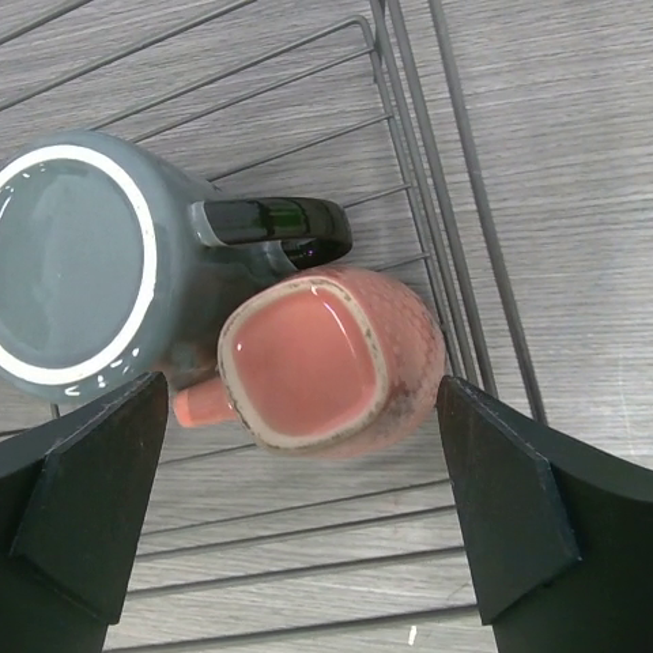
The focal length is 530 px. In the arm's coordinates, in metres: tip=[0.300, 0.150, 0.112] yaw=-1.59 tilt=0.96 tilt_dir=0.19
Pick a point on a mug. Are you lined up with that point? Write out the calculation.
Mug: pixel (332, 357)
Where the gripper would land if lowered vertically: (299, 390)
Error right in the picture ≈ 0.014 m
Error up in the picture ≈ 0.009 m
Picture right, in the arm's axes = (cos(yaw), sin(yaw)) = (cos(-1.59), sin(-1.59)) = (-0.019, -1.000)
Picture up, in the arm's axes = (-sin(yaw), cos(yaw)) = (1.000, -0.019)
Move = error right × picture right + error up × picture up = 0.014 × (-0.019, -1.000) + 0.009 × (1.000, -0.019) = (0.009, -0.014) m
Target = tip + move = (0.300, 0.150) + (0.009, -0.014) = (0.309, 0.136) m
Distance to move = √(0.009² + (-0.014)²) = 0.017 m
Lined up (within 0.02 m)? 0.017 < 0.02, so yes
